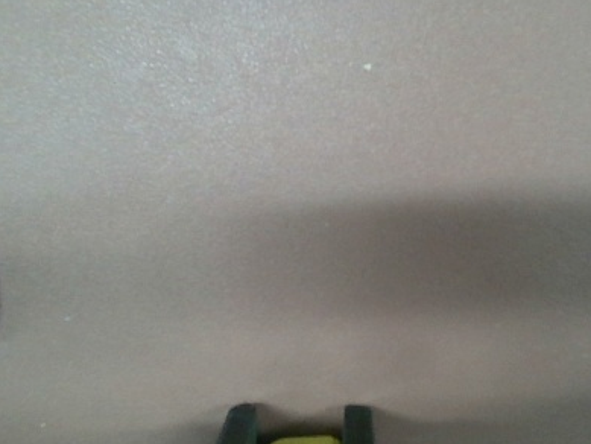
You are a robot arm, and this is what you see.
How far back from the lens is point (464,219) in inches?
~5.7 inches
Say the depth of point (225,259). In inches, please.
~6.1 inches
Point (269,148): less than 3 inches from camera? Reply YES or NO.
NO
What's the distance between point (82,367) and point (464,219) in inches?
~4.3 inches
Looking at this photo, what's the depth of point (96,70) in inches?
~6.1 inches
